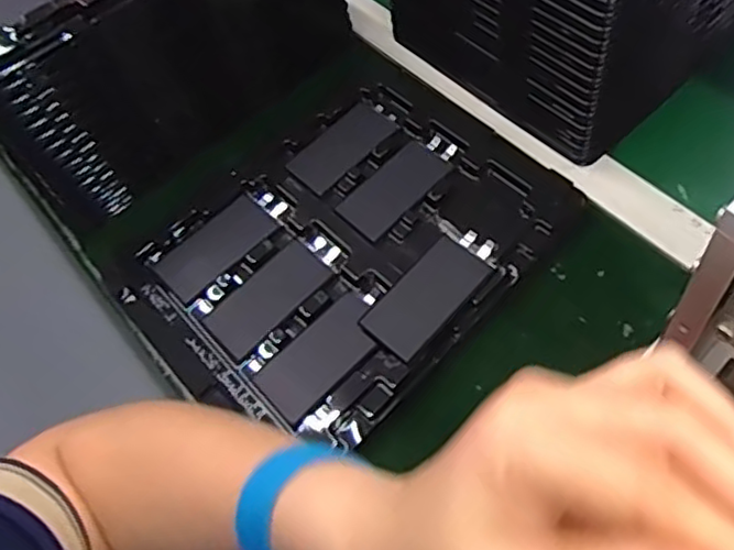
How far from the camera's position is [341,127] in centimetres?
54.0

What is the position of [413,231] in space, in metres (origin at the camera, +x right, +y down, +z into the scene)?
(0.033, -0.031, 0.489)

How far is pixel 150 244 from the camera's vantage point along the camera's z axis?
50.7 centimetres

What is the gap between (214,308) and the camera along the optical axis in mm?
486

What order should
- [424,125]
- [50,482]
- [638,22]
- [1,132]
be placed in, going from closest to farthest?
[50,482] < [638,22] < [1,132] < [424,125]

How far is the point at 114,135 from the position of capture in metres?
0.51

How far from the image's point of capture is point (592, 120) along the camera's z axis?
0.48 meters

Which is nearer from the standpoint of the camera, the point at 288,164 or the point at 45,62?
the point at 45,62

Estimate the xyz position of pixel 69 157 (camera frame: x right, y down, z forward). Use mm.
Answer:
(-209, -85, 503)

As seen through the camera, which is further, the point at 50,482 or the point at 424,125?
the point at 424,125

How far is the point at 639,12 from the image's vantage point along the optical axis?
41.2 centimetres

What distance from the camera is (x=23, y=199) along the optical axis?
52.5 centimetres

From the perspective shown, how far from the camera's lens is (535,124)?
20.42 inches

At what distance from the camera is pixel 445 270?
456 mm

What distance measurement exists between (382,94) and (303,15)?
9.0 centimetres

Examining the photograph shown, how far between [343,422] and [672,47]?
0.35 metres

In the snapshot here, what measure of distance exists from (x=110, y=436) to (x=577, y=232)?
0.31 metres

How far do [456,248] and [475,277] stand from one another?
0.03 meters

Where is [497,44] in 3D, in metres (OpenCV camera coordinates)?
(0.096, -0.169, 0.491)

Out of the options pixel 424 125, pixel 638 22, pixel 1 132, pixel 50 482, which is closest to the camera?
pixel 50 482

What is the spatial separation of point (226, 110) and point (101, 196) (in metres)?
0.11

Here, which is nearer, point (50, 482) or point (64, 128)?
point (50, 482)

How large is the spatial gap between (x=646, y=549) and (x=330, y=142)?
0.41m
